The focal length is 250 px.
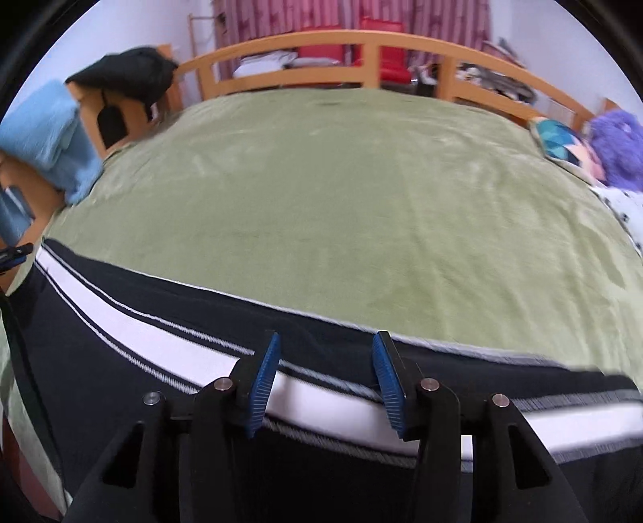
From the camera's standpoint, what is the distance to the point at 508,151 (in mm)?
425

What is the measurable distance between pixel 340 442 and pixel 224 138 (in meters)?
0.592

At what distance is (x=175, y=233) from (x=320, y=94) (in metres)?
0.668

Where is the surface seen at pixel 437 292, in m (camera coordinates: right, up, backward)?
(0.096, -0.016, -0.199)

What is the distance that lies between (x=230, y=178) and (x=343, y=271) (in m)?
0.249

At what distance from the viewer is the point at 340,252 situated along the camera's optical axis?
231 millimetres

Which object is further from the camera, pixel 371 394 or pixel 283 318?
pixel 283 318

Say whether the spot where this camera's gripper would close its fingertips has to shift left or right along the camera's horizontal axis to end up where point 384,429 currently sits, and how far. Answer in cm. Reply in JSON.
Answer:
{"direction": "right", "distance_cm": 3.4}

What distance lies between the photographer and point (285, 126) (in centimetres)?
47.6

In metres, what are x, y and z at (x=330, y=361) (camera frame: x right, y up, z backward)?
(0.003, -0.054, -0.149)

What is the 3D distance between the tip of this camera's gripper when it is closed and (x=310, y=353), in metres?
0.029

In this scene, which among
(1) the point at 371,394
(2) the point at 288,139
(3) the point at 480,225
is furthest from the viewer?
(2) the point at 288,139

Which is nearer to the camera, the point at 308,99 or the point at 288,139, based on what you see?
the point at 288,139

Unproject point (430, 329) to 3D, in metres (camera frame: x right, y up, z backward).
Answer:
(0.081, -0.043, -0.177)

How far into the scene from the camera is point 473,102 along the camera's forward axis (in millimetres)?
620

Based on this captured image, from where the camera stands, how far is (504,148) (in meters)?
0.434

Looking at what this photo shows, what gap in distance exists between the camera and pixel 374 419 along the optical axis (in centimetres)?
12.8

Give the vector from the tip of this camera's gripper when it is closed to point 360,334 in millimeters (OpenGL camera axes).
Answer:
(21, -2, -28)

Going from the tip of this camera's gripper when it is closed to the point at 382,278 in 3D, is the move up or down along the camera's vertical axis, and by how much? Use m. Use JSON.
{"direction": "up", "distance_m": 0.033}

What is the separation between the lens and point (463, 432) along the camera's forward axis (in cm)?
6.2

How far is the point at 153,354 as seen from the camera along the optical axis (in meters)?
0.153

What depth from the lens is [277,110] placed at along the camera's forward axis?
22.37 inches

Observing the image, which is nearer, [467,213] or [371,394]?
[371,394]

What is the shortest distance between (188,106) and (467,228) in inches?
49.97

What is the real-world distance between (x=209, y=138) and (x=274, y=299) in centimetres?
51.9

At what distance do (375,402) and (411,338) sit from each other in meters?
0.059

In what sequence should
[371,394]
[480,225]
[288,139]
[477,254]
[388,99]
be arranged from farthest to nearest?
[388,99] → [288,139] → [480,225] → [477,254] → [371,394]
